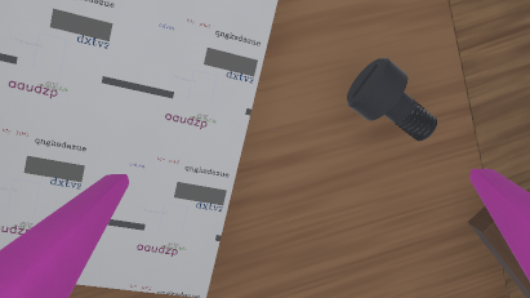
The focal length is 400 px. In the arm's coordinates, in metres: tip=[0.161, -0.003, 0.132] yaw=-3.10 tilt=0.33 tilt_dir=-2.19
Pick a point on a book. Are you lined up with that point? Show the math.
Book: at (87, 67)
Spot straight below the gripper: (263, 124)
Error right in the picture ~ -0.079 m
Error up in the picture ~ 0.033 m
Picture right, in the arm's axes = (cos(yaw), sin(yaw)) = (cos(-3.10), sin(-3.10)) = (-0.999, -0.042)
Picture up, in the arm's axes = (-sin(yaw), cos(yaw)) = (0.042, -0.999)
Move = error right * picture right + error up * picture up = -0.079 * (-0.999, -0.042) + 0.033 * (0.042, -0.999) = (0.080, -0.030) m
New position = tip + move = (0.161, -0.003) + (0.080, -0.030) = (0.241, -0.033) m
Distance to move = sqrt(0.080**2 + (-0.030)**2) = 0.085 m
Lined up (within 0.02 m)? 0.085 >= 0.02, so no
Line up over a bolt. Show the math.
Bolt: at (384, 96)
Spot straight below the gripper: (263, 124)
Error right in the picture ~ 0.054 m
Error up in the picture ~ 0.017 m
Picture right, in the arm's axes = (cos(yaw), sin(yaw)) = (cos(-3.10), sin(-3.10)) = (-0.999, -0.042)
Picture up, in the arm's axes = (-sin(yaw), cos(yaw)) = (0.042, -0.999)
Move = error right * picture right + error up * picture up = 0.054 * (-0.999, -0.042) + 0.017 * (0.042, -0.999) = (-0.053, -0.019) m
New position = tip + move = (0.161, -0.003) + (-0.053, -0.019) = (0.108, -0.022) m
Distance to move = sqrt((-0.053)**2 + (-0.019)**2) = 0.056 m
Lined up before moving (within 0.02 m)? 0.056 >= 0.02, so no
